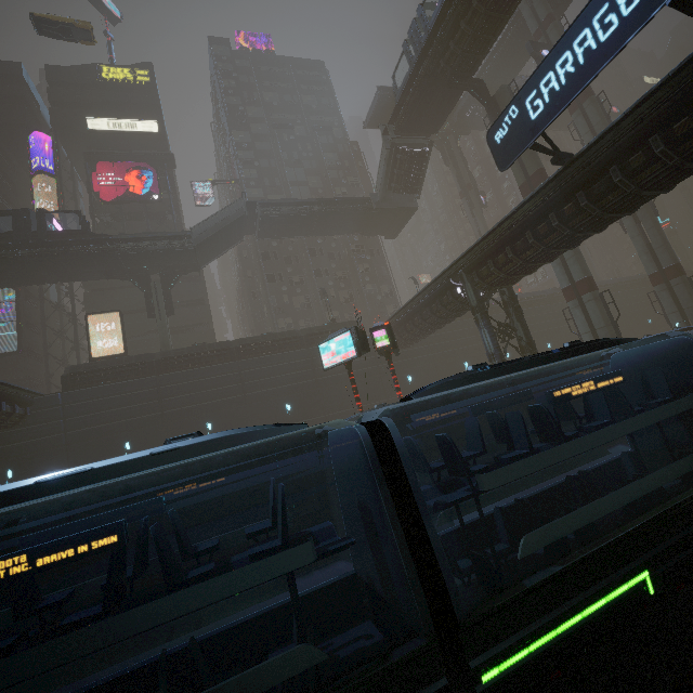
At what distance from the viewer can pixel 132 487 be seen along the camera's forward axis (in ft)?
78.3

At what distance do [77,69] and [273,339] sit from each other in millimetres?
45081

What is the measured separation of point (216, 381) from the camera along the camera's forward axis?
27.4m

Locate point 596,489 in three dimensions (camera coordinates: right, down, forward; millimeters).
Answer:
(5582, 3209, 7750)

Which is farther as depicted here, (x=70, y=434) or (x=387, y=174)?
(x=387, y=174)

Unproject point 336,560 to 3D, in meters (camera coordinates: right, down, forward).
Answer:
(-0.30, 6.29, 10.19)

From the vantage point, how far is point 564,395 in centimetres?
603

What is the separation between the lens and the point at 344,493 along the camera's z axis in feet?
20.5

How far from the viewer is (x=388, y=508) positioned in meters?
4.58

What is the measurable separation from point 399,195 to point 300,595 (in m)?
38.4

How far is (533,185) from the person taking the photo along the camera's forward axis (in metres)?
26.6

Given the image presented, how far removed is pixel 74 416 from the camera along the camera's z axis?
24.2m

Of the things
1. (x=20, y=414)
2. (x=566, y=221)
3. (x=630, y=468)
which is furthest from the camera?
(x=20, y=414)

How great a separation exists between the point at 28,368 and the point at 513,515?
140ft

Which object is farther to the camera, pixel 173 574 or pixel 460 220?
pixel 460 220

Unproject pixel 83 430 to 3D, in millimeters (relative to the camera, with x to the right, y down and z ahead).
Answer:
(-18164, 5805, 23969)

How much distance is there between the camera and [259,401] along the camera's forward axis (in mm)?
28000

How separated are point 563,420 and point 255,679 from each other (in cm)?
784

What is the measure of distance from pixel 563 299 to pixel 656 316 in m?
15.5

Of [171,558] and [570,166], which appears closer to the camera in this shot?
[171,558]

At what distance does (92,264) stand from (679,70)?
37072 mm

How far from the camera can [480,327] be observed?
2089 cm

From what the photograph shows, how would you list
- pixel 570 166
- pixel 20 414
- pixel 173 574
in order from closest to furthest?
pixel 173 574
pixel 570 166
pixel 20 414
